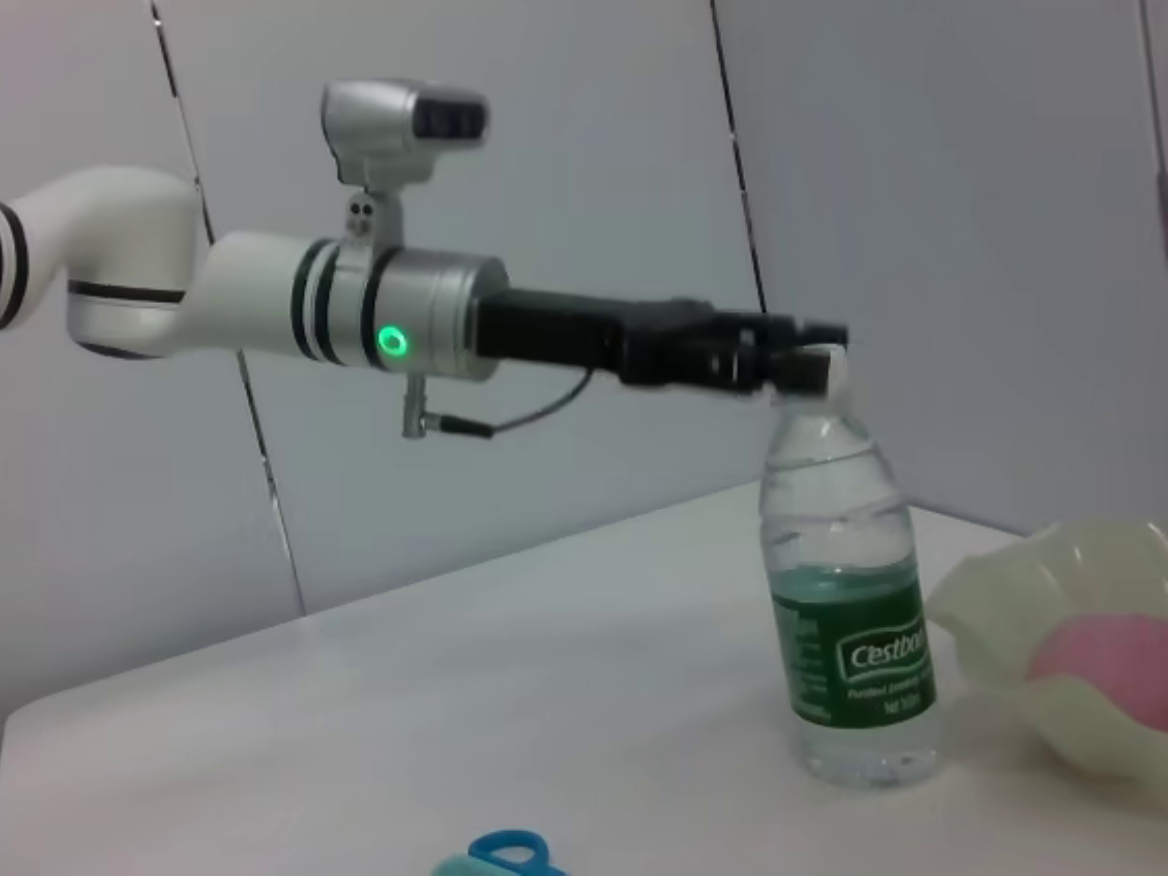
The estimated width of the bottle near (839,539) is 5.8cm.
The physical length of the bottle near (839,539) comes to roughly 15.6cm.
